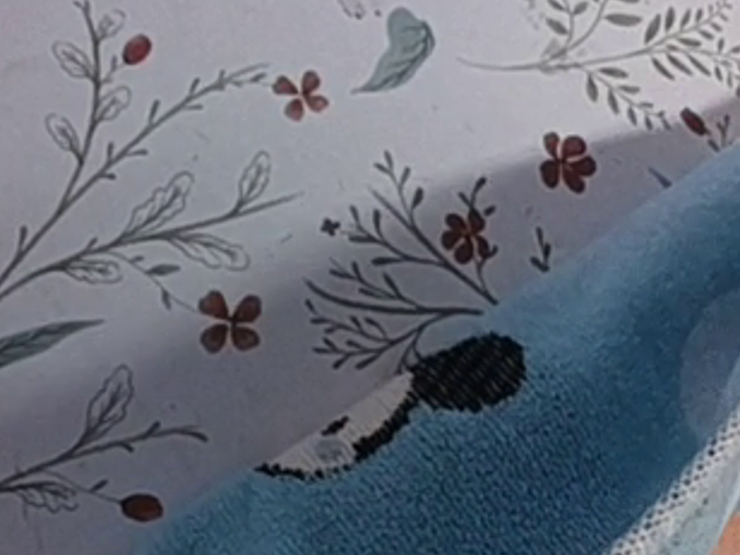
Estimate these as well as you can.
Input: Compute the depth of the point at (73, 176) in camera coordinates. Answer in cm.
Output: About 16.4 cm.
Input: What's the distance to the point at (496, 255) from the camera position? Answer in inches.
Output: About 7.4 in.
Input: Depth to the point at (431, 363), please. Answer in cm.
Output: About 17.1 cm.
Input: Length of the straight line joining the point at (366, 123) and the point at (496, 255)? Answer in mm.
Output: About 43 mm.
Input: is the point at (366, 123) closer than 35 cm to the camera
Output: Yes.
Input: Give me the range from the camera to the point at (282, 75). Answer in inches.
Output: About 7.2 in.
